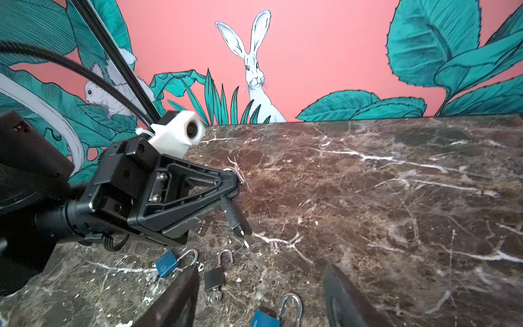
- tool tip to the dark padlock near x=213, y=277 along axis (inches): 5.4
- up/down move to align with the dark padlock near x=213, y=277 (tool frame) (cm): down 20.0
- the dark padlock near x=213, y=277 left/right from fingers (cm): left 7.4
